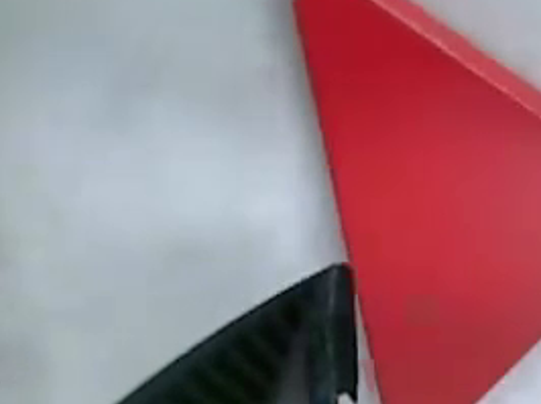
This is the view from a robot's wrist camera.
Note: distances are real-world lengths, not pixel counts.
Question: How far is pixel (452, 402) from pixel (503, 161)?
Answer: approx 0.044 m

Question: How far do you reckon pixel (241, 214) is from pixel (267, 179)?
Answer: ~0.008 m

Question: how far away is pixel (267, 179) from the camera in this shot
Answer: It's roughly 0.142 m from the lens.

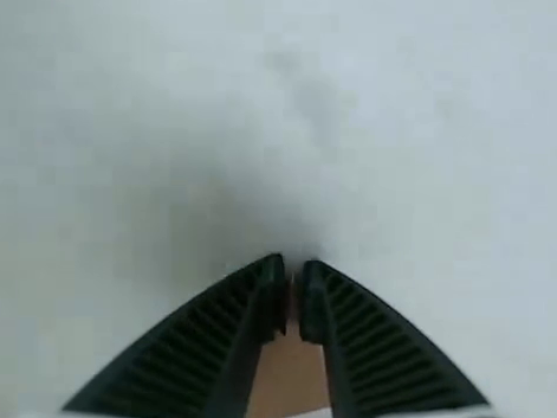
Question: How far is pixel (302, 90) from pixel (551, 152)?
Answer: approx 0.050 m

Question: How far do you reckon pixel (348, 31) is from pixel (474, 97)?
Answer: ~0.027 m

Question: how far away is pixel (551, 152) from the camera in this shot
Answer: It's roughly 0.101 m from the lens.

